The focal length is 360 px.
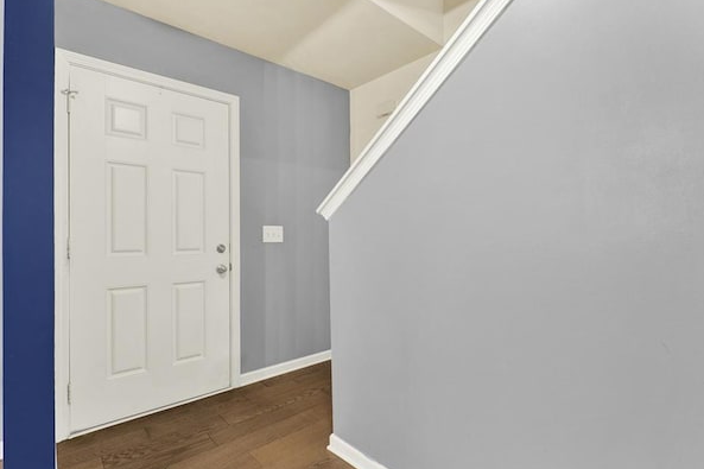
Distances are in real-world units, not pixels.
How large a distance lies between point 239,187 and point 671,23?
2340mm

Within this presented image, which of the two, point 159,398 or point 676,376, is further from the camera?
point 159,398

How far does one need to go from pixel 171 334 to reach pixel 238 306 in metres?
0.47

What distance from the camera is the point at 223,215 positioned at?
2.51m

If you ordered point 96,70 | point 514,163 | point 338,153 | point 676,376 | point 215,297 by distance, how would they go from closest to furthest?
point 676,376 < point 514,163 < point 96,70 < point 215,297 < point 338,153

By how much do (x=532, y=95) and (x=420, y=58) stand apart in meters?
2.08

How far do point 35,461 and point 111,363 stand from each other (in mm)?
1598

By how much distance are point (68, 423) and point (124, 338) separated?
1.58 ft

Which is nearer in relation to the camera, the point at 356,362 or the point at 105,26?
the point at 356,362

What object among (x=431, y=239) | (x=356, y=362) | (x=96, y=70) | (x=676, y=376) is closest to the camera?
(x=676, y=376)

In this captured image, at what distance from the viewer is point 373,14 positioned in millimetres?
2271

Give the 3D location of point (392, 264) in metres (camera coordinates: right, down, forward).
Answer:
(0.16, 0.12, 1.45)

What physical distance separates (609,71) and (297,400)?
7.46 ft

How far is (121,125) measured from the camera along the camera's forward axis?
208cm

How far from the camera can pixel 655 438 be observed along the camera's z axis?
86cm

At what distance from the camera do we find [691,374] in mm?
809

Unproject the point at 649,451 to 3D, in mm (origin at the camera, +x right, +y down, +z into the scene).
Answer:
(712, 521, 866)

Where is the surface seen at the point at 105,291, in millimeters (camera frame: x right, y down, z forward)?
(-1432, 331, 2016)

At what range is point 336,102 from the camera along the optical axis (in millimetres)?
3274

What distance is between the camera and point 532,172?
1051mm

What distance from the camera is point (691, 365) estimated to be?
2.65 feet

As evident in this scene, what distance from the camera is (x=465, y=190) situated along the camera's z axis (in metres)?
1.21

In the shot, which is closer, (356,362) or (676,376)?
(676,376)
